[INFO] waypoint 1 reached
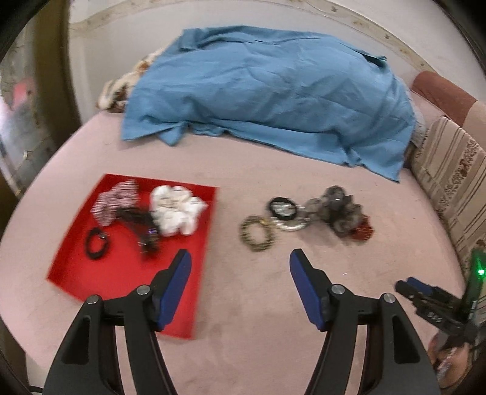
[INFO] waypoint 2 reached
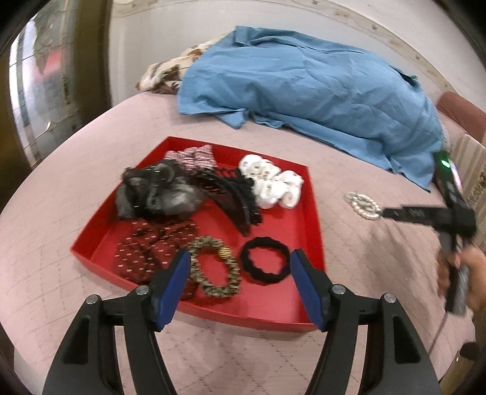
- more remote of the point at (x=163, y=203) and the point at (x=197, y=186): the point at (x=197, y=186)
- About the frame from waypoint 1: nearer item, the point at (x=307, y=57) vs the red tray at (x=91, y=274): the red tray at (x=91, y=274)
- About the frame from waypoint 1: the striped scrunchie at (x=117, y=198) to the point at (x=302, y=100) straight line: 49.2 cm
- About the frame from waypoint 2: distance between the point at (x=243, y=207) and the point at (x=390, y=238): 27.6 cm
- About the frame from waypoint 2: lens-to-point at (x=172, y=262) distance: 9.6 cm
